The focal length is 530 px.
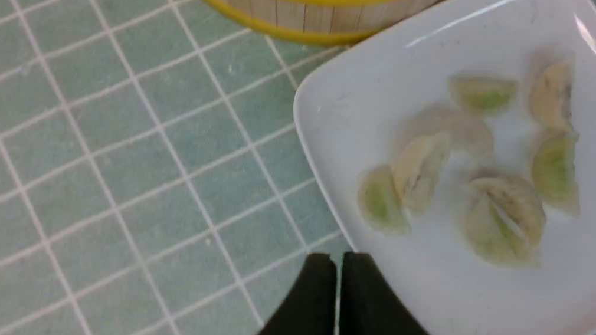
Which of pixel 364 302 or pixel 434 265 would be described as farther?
pixel 434 265

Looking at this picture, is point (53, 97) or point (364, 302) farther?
point (53, 97)

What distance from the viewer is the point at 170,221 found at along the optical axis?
0.351 metres

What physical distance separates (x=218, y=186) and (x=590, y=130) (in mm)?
261

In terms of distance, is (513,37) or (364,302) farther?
(513,37)

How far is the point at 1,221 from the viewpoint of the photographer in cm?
35.0

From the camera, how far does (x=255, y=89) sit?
0.371m

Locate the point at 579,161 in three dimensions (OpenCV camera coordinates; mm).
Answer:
(194, -4, 360)

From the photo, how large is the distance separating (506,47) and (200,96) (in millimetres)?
220

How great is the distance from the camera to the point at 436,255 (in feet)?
1.128

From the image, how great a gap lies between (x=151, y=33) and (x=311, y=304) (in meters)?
0.327

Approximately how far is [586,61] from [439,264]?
184 mm

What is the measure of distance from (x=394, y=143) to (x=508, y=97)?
0.087 m

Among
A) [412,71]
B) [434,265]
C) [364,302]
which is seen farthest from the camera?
[412,71]

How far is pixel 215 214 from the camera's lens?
35.3cm

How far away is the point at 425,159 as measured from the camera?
33.2 cm

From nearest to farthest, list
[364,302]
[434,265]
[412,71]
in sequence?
[364,302]
[434,265]
[412,71]

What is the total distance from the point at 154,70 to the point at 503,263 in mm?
266

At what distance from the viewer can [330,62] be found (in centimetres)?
35.0

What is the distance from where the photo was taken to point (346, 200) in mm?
346

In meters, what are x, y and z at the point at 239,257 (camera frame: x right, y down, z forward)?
(-0.037, 0.058, 0.347)

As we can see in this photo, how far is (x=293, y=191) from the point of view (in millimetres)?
356

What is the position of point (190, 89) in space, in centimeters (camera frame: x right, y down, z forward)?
(-7.3, -5.4, 37.0)
